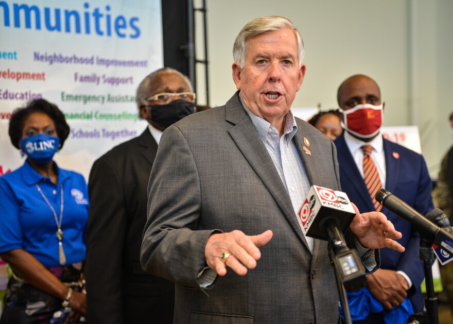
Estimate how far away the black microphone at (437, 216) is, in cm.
172.6
